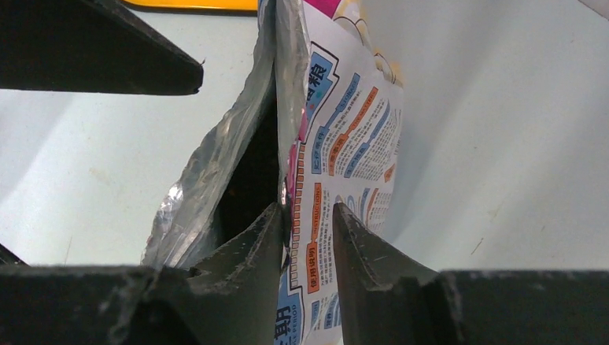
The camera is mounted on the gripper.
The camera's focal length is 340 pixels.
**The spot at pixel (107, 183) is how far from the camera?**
~45.9 centimeters.

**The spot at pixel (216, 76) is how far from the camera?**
~44.2 centimeters.

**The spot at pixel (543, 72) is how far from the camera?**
~41.1 centimeters.

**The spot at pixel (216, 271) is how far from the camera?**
~7.8 centimeters.

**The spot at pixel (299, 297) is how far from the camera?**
~16.2 centimeters.

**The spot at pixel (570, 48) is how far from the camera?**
~40.8 centimeters.

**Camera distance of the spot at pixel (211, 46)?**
~44.1 centimeters.

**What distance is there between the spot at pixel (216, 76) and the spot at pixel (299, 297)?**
~35.3 centimeters.

